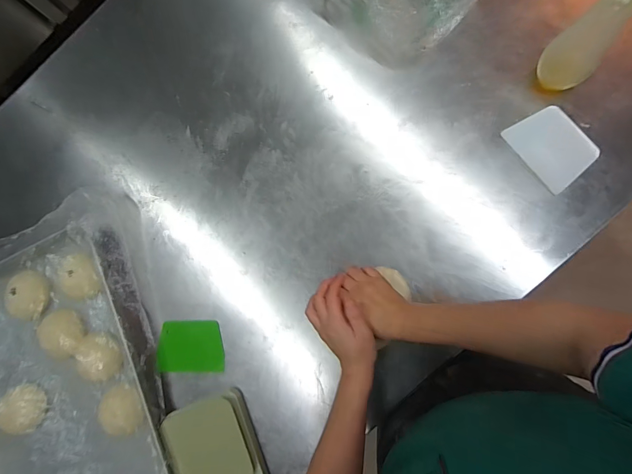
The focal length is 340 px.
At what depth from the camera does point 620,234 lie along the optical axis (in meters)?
1.38

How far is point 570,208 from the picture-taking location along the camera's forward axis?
0.54 metres

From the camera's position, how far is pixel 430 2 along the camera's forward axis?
1.941 ft

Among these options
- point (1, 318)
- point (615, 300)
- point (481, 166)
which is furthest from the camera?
point (615, 300)

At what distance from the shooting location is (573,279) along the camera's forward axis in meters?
1.49

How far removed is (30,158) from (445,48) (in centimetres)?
100.8

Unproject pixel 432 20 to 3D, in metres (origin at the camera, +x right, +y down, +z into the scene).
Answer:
(0.203, -0.376, 0.586)

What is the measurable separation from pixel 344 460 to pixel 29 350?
648 mm

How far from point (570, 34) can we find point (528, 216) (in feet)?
0.88

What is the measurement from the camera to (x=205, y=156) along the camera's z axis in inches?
26.23

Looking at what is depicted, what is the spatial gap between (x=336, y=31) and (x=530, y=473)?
0.70 metres

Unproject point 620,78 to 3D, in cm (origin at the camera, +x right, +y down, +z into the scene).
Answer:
(50.2, -26.1, 55.7)

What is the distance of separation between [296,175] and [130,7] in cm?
52.3

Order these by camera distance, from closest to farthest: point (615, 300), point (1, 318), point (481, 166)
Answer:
point (481, 166), point (1, 318), point (615, 300)

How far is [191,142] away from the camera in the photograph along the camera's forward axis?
674 millimetres

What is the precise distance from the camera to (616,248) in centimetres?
138.0

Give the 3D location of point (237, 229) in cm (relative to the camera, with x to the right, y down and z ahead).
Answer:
(-14.6, -1.3, 63.2)

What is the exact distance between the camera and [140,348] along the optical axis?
0.61 meters

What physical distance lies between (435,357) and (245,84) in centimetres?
61.4

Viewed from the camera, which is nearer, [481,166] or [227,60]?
[481,166]

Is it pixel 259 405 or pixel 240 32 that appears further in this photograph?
pixel 240 32

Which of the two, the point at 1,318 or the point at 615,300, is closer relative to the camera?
the point at 1,318

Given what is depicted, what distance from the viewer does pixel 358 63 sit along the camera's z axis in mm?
630
